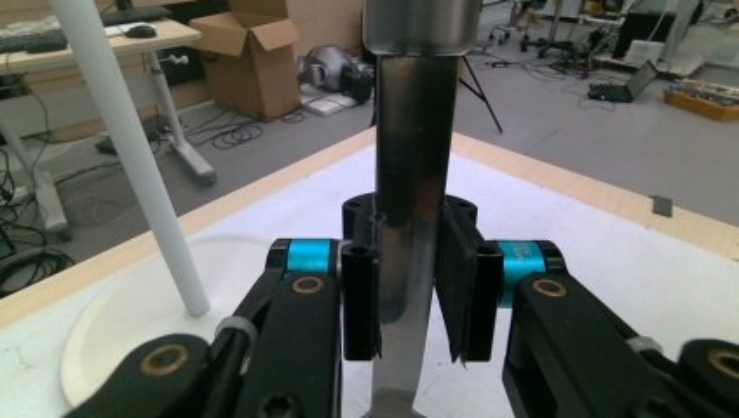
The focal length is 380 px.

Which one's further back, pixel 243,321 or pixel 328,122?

Pixel 328,122.

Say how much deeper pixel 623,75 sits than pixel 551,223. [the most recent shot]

7.8 feet.

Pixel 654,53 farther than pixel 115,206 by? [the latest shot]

3.7 feet.

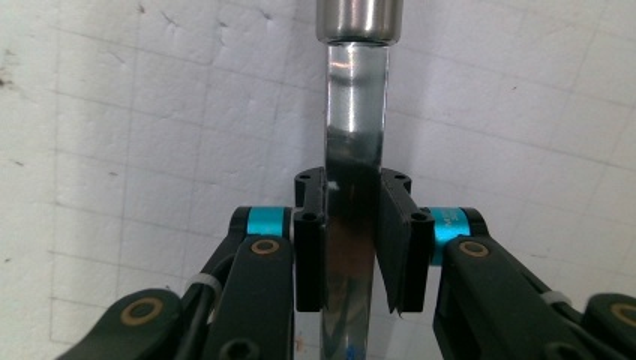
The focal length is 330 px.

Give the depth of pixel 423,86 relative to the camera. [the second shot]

0.4 feet.

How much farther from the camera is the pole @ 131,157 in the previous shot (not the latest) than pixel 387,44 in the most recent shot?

0.5 feet.

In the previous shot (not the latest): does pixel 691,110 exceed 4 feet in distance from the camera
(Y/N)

Y.

